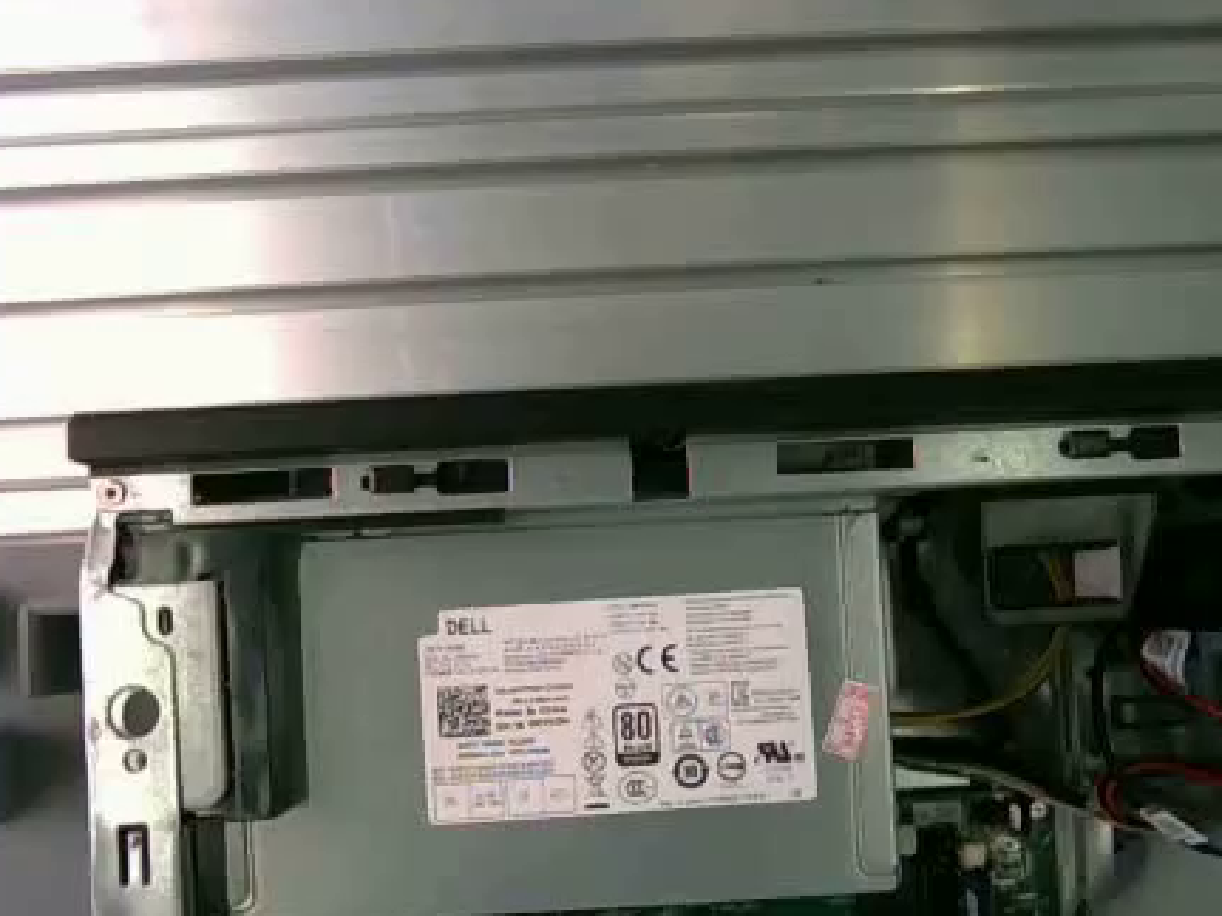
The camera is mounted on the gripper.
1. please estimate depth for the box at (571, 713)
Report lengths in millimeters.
Approximately 222 millimeters.
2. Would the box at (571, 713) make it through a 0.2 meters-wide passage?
yes
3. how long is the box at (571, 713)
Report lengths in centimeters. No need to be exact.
Maybe 11 centimeters.
